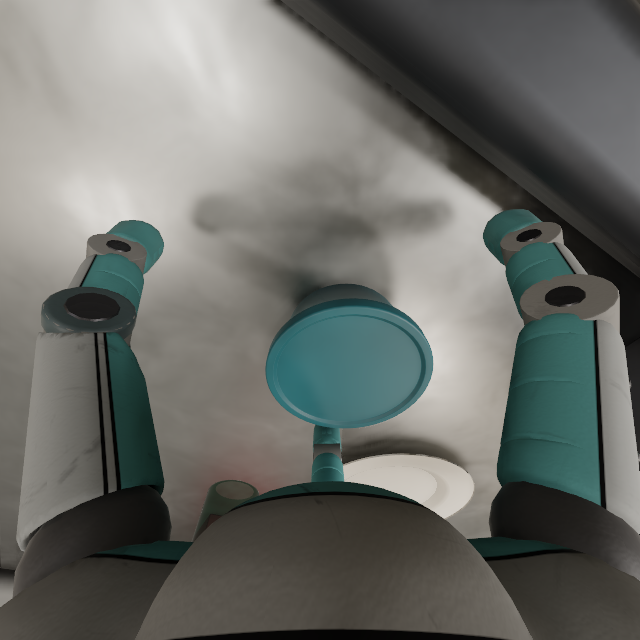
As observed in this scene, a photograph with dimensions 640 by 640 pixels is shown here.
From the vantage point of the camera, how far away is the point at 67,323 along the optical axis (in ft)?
0.238

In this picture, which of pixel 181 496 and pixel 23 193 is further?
pixel 181 496

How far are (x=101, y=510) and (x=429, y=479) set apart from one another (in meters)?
0.361

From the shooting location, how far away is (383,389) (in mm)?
175

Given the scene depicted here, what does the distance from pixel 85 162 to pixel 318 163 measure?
0.128m

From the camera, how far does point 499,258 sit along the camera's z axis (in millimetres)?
122

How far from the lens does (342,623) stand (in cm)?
2.0

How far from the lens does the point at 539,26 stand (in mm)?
83

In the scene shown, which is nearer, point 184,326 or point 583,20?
point 583,20

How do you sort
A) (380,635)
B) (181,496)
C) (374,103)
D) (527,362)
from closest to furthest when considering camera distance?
(380,635)
(527,362)
(374,103)
(181,496)

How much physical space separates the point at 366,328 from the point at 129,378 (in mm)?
109

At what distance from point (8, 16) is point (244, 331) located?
0.186 meters

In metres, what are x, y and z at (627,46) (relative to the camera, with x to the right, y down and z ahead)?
(0.099, -0.088, 0.086)

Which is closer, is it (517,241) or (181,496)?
(517,241)

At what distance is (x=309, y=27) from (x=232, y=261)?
121 mm

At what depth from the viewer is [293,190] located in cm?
15.4

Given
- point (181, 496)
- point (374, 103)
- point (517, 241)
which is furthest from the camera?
point (181, 496)

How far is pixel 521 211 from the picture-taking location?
123mm

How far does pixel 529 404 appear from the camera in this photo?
6.3 centimetres

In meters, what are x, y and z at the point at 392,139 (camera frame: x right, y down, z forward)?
(0.038, -0.095, 0.141)

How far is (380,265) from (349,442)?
203 millimetres

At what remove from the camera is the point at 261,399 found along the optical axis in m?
0.252

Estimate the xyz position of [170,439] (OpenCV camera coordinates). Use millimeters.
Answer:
(-161, 129, 287)
